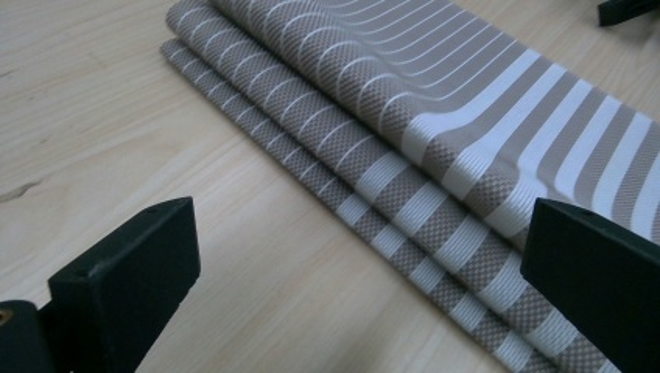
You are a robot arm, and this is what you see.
Tell me the distance from the viewpoint to point [642, 66]. Measure in millimeters. Use a full sentence.

The camera depth at point [642, 66] is 292 millimeters.

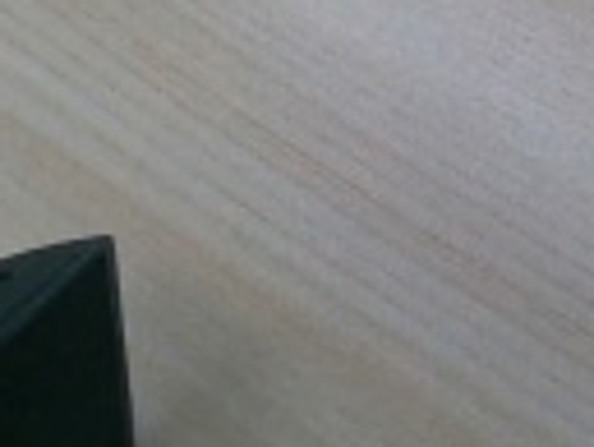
Tell me the distance from the viewpoint to point [255, 417]. Measure in millimeters. Use a full sentence.

The camera depth at point [255, 417] is 103 millimeters.

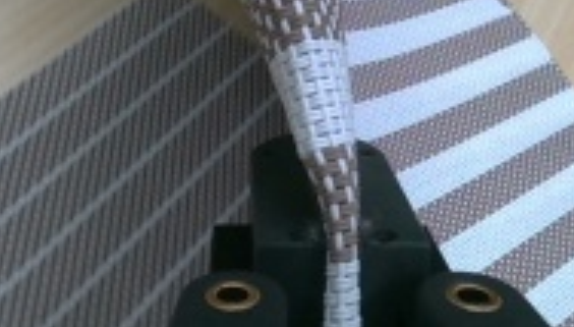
Tell me the distance from the viewpoint to point [480, 77]. Measure in millimeters. Use a full sentence.

The camera depth at point [480, 77] is 230 millimeters.

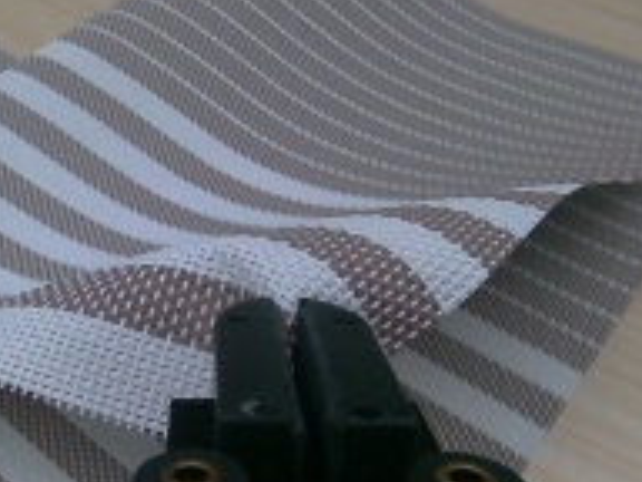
Tell me the distance from the viewpoint to point [433, 61]. Measure in millimeters. Use a full sentence.

The camera depth at point [433, 61] is 316 millimeters.

